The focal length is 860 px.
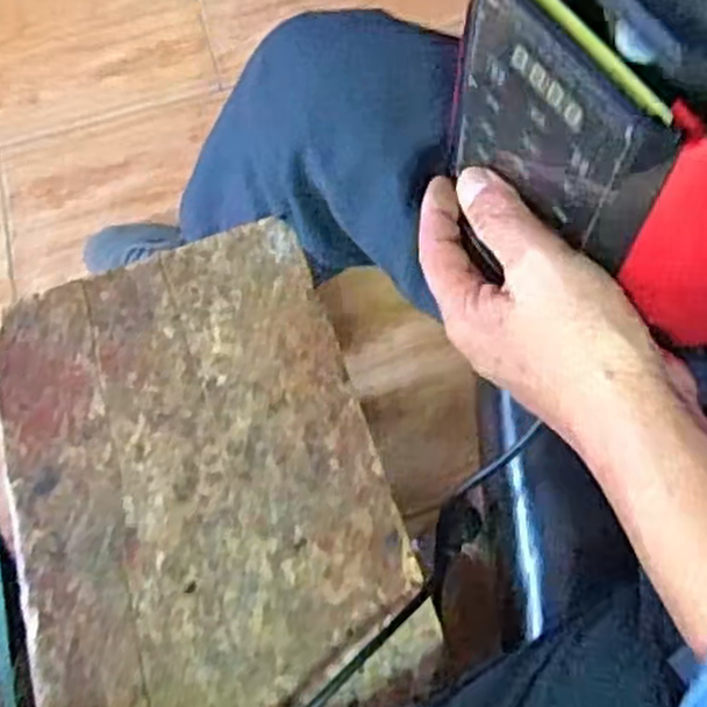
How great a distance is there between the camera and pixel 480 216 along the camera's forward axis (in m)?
0.37

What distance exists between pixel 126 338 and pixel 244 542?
0.530 feet

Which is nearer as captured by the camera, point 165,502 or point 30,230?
point 165,502

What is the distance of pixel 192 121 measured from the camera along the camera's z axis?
1.13 meters

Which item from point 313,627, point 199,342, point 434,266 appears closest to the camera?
point 434,266

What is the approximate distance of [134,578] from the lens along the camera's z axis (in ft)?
1.84

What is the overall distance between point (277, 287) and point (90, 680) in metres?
0.26

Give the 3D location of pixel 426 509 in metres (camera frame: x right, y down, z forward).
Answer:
(0.076, 0.149, 0.932)

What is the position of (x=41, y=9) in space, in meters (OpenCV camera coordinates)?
(-0.461, -0.510, 1.213)

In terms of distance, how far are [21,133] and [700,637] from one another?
42.10 inches

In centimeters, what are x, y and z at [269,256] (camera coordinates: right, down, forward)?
(-6.0, -7.5, 62.6)

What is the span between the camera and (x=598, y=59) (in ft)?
0.91

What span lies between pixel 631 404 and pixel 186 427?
0.34 metres

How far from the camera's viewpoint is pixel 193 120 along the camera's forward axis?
44.35 inches

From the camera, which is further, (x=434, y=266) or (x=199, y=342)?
(x=199, y=342)

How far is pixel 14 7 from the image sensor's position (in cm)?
121.9

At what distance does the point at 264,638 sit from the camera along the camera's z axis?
1.794 feet

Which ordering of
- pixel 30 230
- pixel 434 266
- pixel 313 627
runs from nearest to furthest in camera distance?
pixel 434 266, pixel 313 627, pixel 30 230

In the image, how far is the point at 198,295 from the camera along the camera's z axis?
2.047ft

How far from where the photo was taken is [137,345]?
610 millimetres

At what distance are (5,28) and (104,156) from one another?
29.0cm

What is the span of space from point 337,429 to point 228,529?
0.09 m

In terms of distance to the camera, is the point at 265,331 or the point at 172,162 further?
the point at 172,162
